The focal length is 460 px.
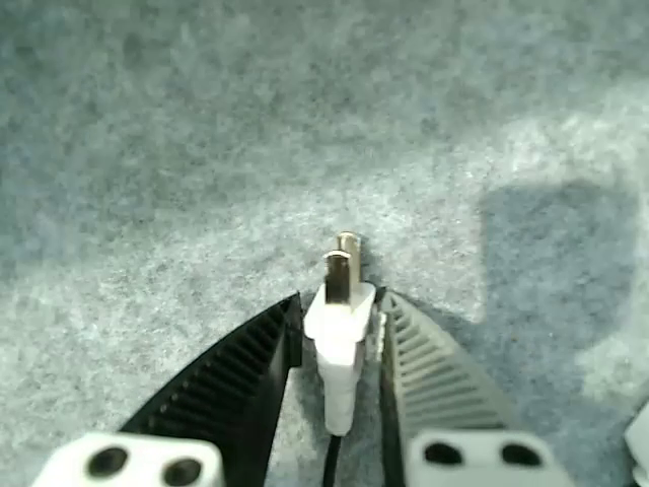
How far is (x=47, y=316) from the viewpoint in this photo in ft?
0.43

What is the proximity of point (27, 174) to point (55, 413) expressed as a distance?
0.247 ft

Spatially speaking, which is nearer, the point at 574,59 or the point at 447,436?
the point at 447,436

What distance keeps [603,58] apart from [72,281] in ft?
0.47

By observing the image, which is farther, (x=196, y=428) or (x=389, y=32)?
(x=389, y=32)

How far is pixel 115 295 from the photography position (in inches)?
5.03

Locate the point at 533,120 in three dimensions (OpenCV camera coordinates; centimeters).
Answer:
(4.8, -2.9, 10.7)

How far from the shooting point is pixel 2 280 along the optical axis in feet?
0.42

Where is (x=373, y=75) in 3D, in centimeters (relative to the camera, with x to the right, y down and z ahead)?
(1.1, -3.9, 10.6)

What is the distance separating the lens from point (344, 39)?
0.340 ft

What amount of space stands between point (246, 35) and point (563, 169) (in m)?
0.08

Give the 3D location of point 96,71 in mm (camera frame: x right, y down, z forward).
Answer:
(-54, -41, 109)

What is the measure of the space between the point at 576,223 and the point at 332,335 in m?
0.07

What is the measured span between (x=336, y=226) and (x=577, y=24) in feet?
0.23

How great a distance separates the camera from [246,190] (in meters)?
0.12

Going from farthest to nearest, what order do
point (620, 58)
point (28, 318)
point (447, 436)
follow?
point (28, 318), point (620, 58), point (447, 436)

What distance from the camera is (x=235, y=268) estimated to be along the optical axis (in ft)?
0.40

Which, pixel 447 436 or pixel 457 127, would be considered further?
pixel 457 127

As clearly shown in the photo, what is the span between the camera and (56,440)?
147 millimetres

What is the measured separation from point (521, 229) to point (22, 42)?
0.423 ft

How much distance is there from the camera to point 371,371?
13.2 cm

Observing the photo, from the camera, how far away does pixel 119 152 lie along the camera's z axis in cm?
11.5

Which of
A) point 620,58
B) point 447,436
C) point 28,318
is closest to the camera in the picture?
point 447,436
